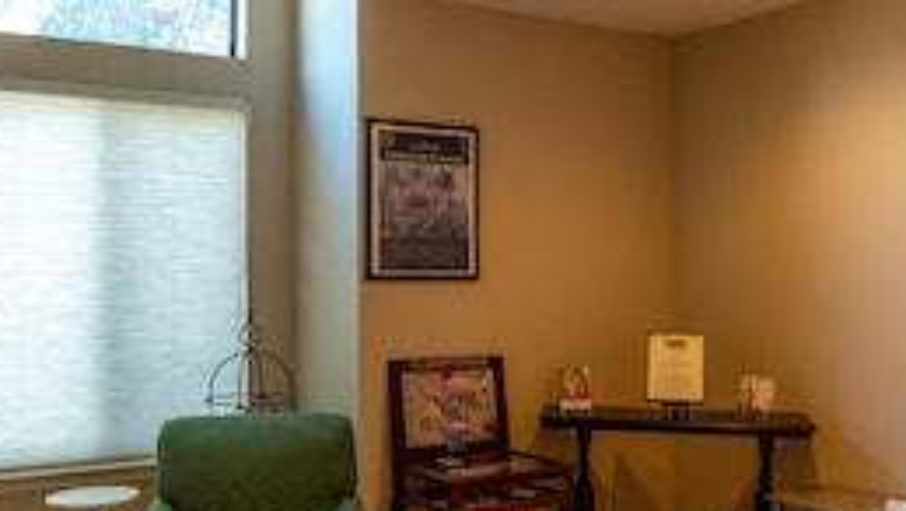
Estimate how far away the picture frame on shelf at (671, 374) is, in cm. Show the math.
Opposite edges: (675, 332), (675, 407)
Actual size ≈ 33.1 cm
Apparent size = 407 - 332 = 75 px
Focal length ≈ 970 px
Distance = focal length × actual size / apparent size = 970 × 33.1 / 75 = 428.1 cm
